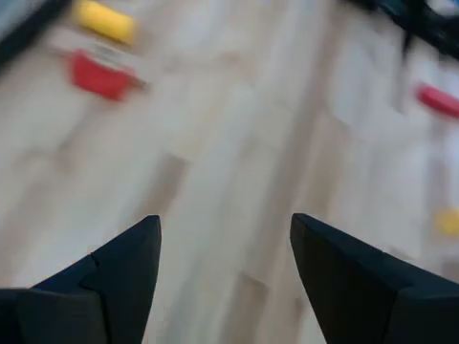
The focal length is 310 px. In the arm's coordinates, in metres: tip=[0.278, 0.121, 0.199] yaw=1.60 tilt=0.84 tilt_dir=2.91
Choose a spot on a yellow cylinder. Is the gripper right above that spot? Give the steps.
Yellow cylinder: pixel (97, 17)
Spot straight below the gripper: (149, 288)
Offset right in the image ≈ -0.085 m
Offset up in the image ≈ 0.296 m
Image right, in the arm's axes = (cos(yaw), sin(yaw)) = (cos(1.60), sin(1.60)) = (-0.029, 1.000)
Image up, in the arm's axes = (-sin(yaw), cos(yaw)) = (-1.000, -0.029)
Move = offset right · image right + offset up · image up = -0.085 · (-0.029, 1.000) + 0.296 · (-1.000, -0.029) = (-0.294, -0.094) m
Goal = tip + move = (0.278, 0.121) + (-0.294, -0.094) = (-0.016, 0.027) m
Distance to move = √((-0.294)² + (-0.094)²) = 0.309 m
Lined up (within 0.02 m)? 0.309 ≥ 0.02, so no
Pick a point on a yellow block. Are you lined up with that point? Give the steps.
Yellow block: pixel (458, 223)
Spot straight below the gripper: (149, 288)
Offset right in the image ≈ 0.391 m
Offset up in the image ≈ 0.086 m
Image right, in the arm's axes = (cos(yaw), sin(yaw)) = (cos(1.60), sin(1.60)) = (-0.029, 1.000)
Image up, in the arm's axes = (-sin(yaw), cos(yaw)) = (-1.000, -0.029)
Move = offset right · image right + offset up · image up = 0.391 · (-0.029, 1.000) + 0.086 · (-1.000, -0.029) = (-0.097, 0.389) m
Goal = tip + move = (0.278, 0.121) + (-0.097, 0.389) = (0.181, 0.510) m
Distance to move = √((-0.097)² + 0.389²) = 0.401 m
Lined up (within 0.02 m)? 0.401 ≥ 0.02, so no
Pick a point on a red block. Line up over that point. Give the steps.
Red block: pixel (103, 80)
Spot straight below the gripper: (149, 288)
Offset right in the image ≈ -0.068 m
Offset up in the image ≈ 0.215 m
Image right, in the arm's axes = (cos(yaw), sin(yaw)) = (cos(1.60), sin(1.60)) = (-0.029, 1.000)
Image up, in the arm's axes = (-sin(yaw), cos(yaw)) = (-1.000, -0.029)
Move = offset right · image right + offset up · image up = -0.068 · (-0.029, 1.000) + 0.215 · (-1.000, -0.029) = (-0.213, -0.074) m
Goal = tip + move = (0.278, 0.121) + (-0.213, -0.074) = (0.065, 0.047) m
Distance to move = √((-0.213)² + (-0.074)²) = 0.225 m
Lined up before the move (within 0.02 m)? 0.225 ≥ 0.02, so no
